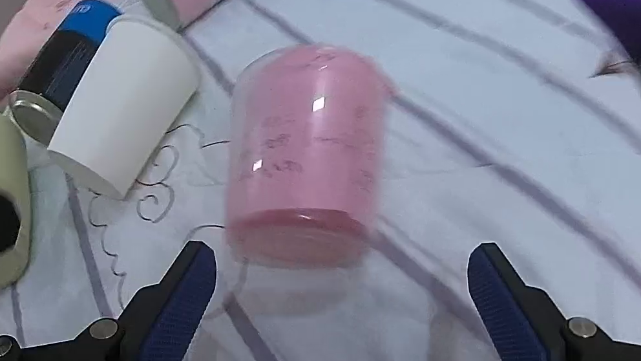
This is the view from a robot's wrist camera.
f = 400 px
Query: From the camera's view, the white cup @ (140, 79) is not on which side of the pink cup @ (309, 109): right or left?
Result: right
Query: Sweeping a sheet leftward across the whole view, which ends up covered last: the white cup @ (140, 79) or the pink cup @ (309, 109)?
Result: the white cup
